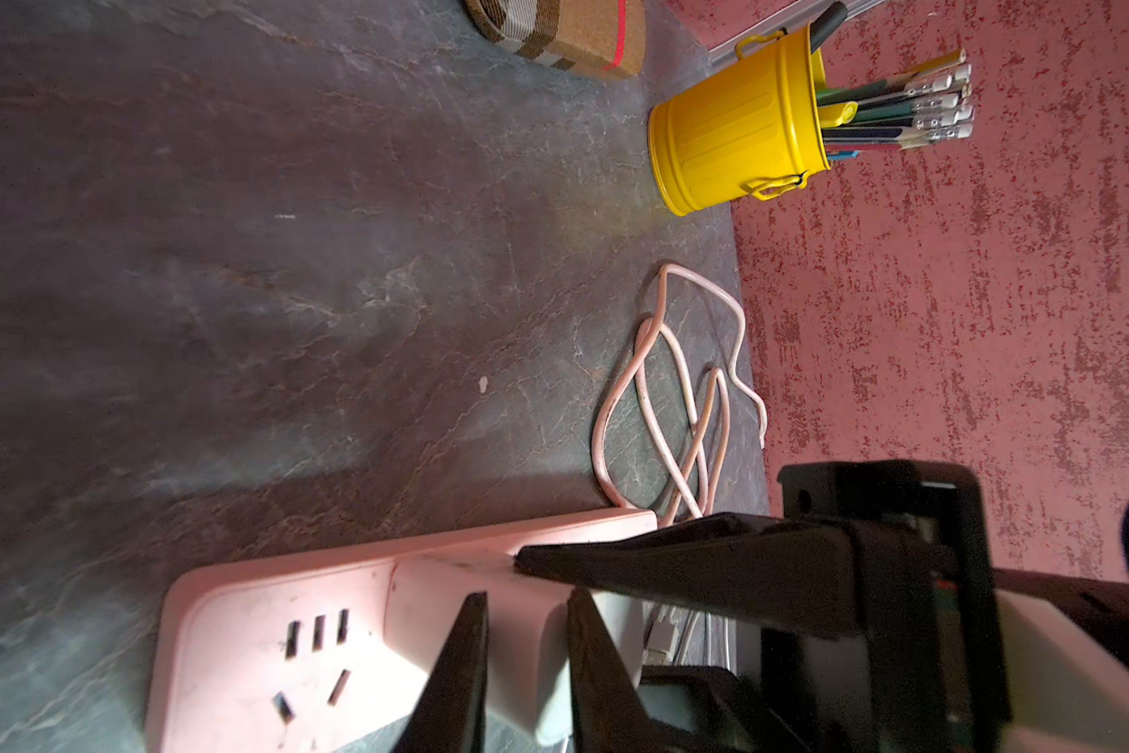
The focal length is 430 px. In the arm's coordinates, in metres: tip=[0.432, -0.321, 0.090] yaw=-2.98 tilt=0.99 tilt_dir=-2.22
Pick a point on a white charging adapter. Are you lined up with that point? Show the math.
White charging adapter: pixel (525, 632)
Spot straight below the gripper: (528, 611)
Offset right in the picture ≈ -0.004 m
Offset up in the picture ≈ -0.002 m
Picture right, in the arm's axes = (cos(yaw), sin(yaw)) = (cos(-2.98), sin(-2.98)) = (-0.987, -0.161)
Picture up, in the arm's axes = (-sin(yaw), cos(yaw)) = (0.161, -0.987)
Move = offset right * picture right + offset up * picture up = -0.004 * (-0.987, -0.161) + (-0.002) * (0.161, -0.987) = (0.004, 0.003) m
Target = tip + move = (0.432, -0.321) + (0.004, 0.003) = (0.436, -0.318) m
Distance to move = sqrt(0.004^2 + 0.003^2) = 0.005 m
Lined up (within 0.02 m)? 0.005 < 0.02, so yes
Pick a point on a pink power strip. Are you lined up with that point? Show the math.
Pink power strip: pixel (266, 606)
Spot straight below the gripper: (528, 611)
Offset right in the picture ≈ -0.037 m
Offset up in the picture ≈ -0.001 m
Picture right, in the arm's axes = (cos(yaw), sin(yaw)) = (cos(-2.98), sin(-2.98)) = (-0.987, -0.161)
Picture up, in the arm's axes = (-sin(yaw), cos(yaw)) = (0.161, -0.987)
Move = offset right * picture right + offset up * picture up = -0.037 * (-0.987, -0.161) + (-0.001) * (0.161, -0.987) = (0.036, 0.007) m
Target = tip + move = (0.432, -0.321) + (0.036, 0.007) = (0.468, -0.314) m
Distance to move = sqrt(0.036^2 + 0.007^2) = 0.037 m
Lined up (within 0.02 m)? 0.037 >= 0.02, so no
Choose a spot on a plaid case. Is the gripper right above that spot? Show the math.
Plaid case: pixel (570, 30)
Spot straight below the gripper: (528, 611)
Offset right in the picture ≈ 0.085 m
Offset up in the picture ≈ 0.234 m
Picture right, in the arm's axes = (cos(yaw), sin(yaw)) = (cos(-2.98), sin(-2.98)) = (-0.987, -0.161)
Picture up, in the arm's axes = (-sin(yaw), cos(yaw)) = (0.161, -0.987)
Move = offset right * picture right + offset up * picture up = 0.085 * (-0.987, -0.161) + 0.234 * (0.161, -0.987) = (-0.046, -0.245) m
Target = tip + move = (0.432, -0.321) + (-0.046, -0.245) = (0.386, -0.566) m
Distance to move = sqrt((-0.046)^2 + (-0.245)^2) = 0.249 m
Lined up (within 0.02 m)? 0.249 >= 0.02, so no
